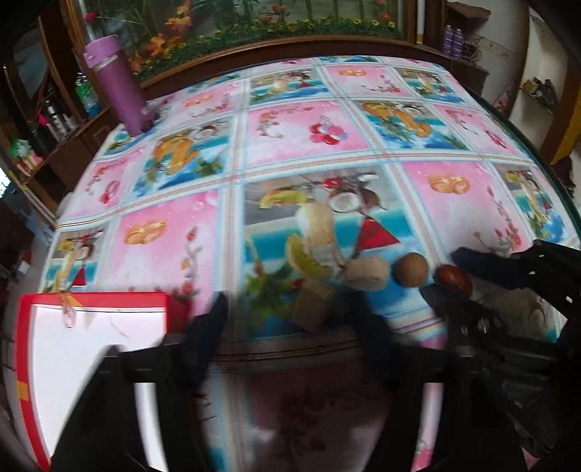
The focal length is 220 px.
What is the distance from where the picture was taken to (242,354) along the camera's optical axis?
0.384ft

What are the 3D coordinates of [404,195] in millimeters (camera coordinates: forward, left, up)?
(162, -95, 36)

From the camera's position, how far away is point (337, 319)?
0.399ft

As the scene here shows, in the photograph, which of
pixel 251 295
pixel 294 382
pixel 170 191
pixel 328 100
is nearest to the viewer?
pixel 294 382

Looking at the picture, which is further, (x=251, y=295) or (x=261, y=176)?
(x=261, y=176)

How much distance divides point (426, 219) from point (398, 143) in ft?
0.325

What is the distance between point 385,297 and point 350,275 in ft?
0.101

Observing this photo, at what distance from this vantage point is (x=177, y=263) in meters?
0.154

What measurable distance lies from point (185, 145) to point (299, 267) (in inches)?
8.57

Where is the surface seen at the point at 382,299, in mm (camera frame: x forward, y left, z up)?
(123, -57, -36)

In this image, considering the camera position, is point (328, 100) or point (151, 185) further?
point (328, 100)

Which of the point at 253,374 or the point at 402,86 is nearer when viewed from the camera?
the point at 253,374

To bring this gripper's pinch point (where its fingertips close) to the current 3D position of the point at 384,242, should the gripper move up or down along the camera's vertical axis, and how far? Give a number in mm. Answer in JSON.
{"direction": "up", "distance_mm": 33}

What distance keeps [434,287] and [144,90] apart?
4.388 ft

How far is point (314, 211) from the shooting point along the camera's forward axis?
0.163m

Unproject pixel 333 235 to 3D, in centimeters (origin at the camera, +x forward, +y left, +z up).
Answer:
(15.1, -3.1, 0.3)

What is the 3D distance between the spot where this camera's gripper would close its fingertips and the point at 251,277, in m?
0.028

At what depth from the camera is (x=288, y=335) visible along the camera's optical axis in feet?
0.396

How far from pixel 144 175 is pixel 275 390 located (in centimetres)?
26.6

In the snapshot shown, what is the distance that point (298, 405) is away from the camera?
0.098m

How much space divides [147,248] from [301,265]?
5.21 inches

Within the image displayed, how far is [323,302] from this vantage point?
10.4 centimetres

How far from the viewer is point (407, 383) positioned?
51 mm

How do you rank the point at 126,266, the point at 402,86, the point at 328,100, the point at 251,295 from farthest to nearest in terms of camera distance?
the point at 402,86
the point at 328,100
the point at 126,266
the point at 251,295

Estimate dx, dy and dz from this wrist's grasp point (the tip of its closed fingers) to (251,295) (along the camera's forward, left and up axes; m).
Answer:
(0.006, 0.023, -0.001)

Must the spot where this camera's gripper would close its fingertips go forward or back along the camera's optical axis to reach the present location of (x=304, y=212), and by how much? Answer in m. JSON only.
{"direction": "forward", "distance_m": 0.033}

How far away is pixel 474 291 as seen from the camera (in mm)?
111
